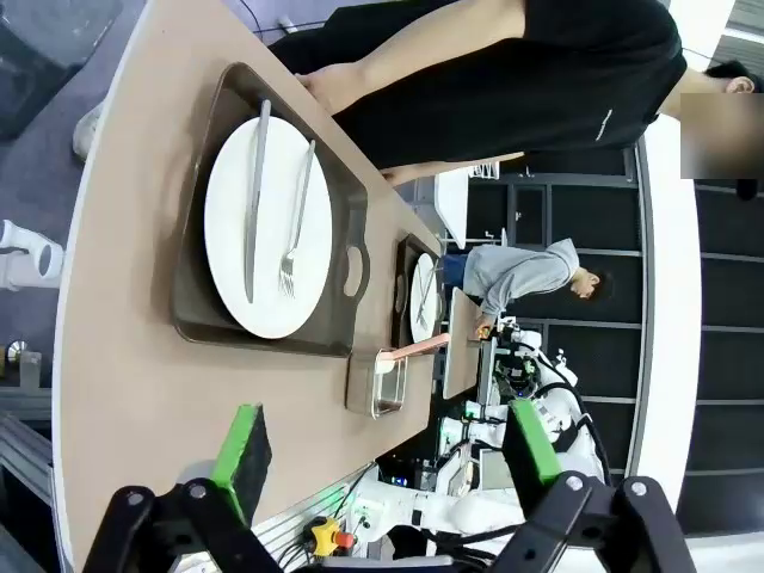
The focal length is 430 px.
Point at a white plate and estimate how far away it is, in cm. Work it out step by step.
Location: (275, 315)
Endpoints: (267, 128), (267, 337)
Apparent size = 337 − 128 = 209 px
Real size ≈ 23.9 cm
Depth = focal length × real size / apparent size = 430 × 23.9 / 209 = 49.2 cm
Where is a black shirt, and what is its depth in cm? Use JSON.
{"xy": [629, 62], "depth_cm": 57.8}
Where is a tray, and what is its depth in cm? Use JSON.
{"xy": [203, 319], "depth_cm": 40.6}
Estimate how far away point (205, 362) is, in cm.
41.1
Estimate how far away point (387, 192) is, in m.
0.888
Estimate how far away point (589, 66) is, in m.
0.606
